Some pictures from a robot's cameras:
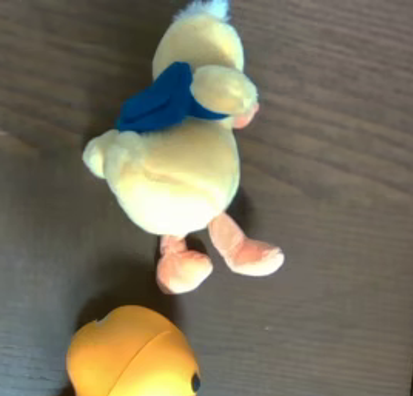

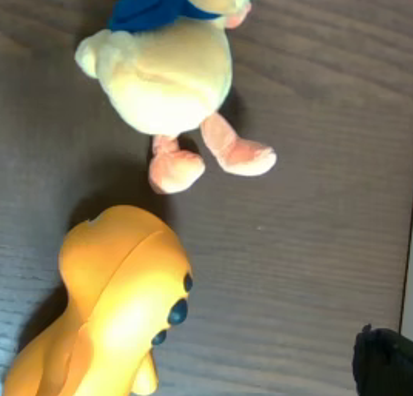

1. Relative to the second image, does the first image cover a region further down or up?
up
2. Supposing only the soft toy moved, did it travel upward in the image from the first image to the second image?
yes
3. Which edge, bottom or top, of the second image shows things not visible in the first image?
bottom
